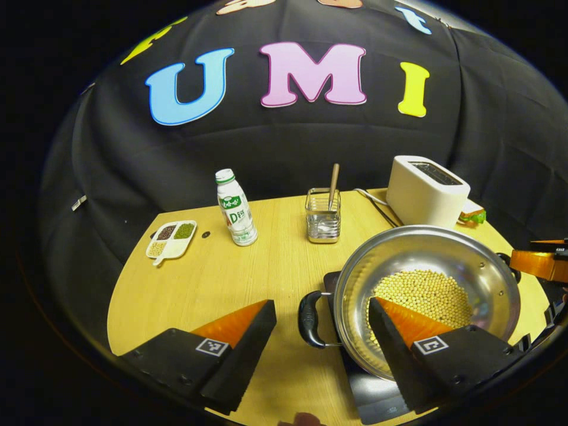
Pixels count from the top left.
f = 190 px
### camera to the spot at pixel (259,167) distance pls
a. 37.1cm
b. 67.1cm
b

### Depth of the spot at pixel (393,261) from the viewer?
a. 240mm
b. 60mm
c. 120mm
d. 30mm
a

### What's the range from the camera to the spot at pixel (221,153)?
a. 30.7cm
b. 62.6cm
b

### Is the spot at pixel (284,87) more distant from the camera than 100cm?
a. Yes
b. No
b

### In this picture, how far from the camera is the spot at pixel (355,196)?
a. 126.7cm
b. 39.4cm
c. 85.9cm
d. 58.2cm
d

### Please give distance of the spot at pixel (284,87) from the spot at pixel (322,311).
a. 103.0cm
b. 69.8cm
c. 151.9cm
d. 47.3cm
b

